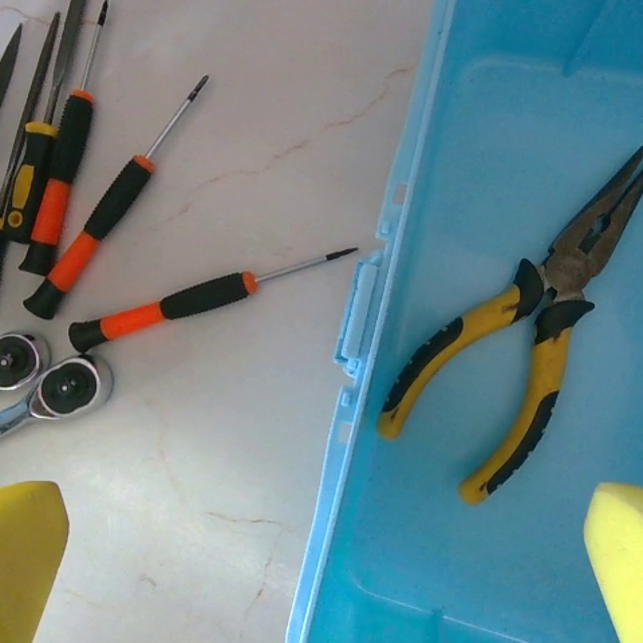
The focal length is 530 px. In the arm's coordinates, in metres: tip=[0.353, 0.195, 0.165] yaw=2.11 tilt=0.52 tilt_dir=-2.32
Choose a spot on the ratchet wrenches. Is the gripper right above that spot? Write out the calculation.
Ratchet wrenches: pixel (40, 382)
Where the gripper would land: (362, 434)
Error right in the picture ≈ -0.160 m
Error up in the picture ≈ 0.009 m
Picture right, in the arm's axes = (cos(yaw), sin(yaw)) = (cos(2.11), sin(2.11)) = (-0.513, 0.858)
Picture up, in the arm's axes = (-sin(yaw), cos(yaw)) = (-0.858, -0.513)
Move = error right × picture right + error up × picture up = -0.160 × (-0.513, 0.858) + 0.009 × (-0.858, -0.513) = (0.074, -0.142) m
New position = tip + move = (0.353, 0.195) + (0.074, -0.142) = (0.427, 0.053) m
Distance to move = √(0.074² + (-0.142)²) = 0.160 m
Lined up (within 0.02 m)? 0.160 ≥ 0.02, so no
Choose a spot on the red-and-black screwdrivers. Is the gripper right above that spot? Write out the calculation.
Red-and-black screwdrivers: pixel (94, 235)
Where the gripper would land: (362, 434)
Error right in the picture ≈ -0.137 m
Error up in the picture ≈ 0.081 m
Picture right, in the arm's axes = (cos(yaw), sin(yaw)) = (cos(2.11), sin(2.11)) = (-0.513, 0.858)
Picture up, in the arm's axes = (-sin(yaw), cos(yaw)) = (-0.858, -0.513)
Move = error right × picture right + error up × picture up = -0.137 × (-0.513, 0.858) + 0.081 × (-0.858, -0.513) = (0.001, -0.159) m
New position = tip + move = (0.353, 0.195) + (0.001, -0.159) = (0.354, 0.036) m
Distance to move = √(0.001² + (-0.159)²) = 0.159 m
Lined up (within 0.02 m)? 0.159 ≥ 0.02, so no
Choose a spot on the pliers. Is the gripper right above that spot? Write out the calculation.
Pliers: pixel (545, 366)
Where the gripper would land: (362, 434)
Error right in the picture ≈ 0.070 m
Error up in the picture ≈ 0.020 m
Picture right, in the arm's axes = (cos(yaw), sin(yaw)) = (cos(2.11), sin(2.11)) = (-0.513, 0.858)
Picture up, in the arm's axes = (-sin(yaw), cos(yaw)) = (-0.858, -0.513)
Move = error right × picture right + error up × picture up = 0.070 × (-0.513, 0.858) + 0.020 × (-0.858, -0.513) = (-0.053, 0.050) m
New position = tip + move = (0.353, 0.195) + (-0.053, 0.050) = (0.300, 0.245) m
Distance to move = √((-0.053)² + 0.050²) = 0.073 m
Lined up (within 0.02 m)? 0.073 ≥ 0.02, so no
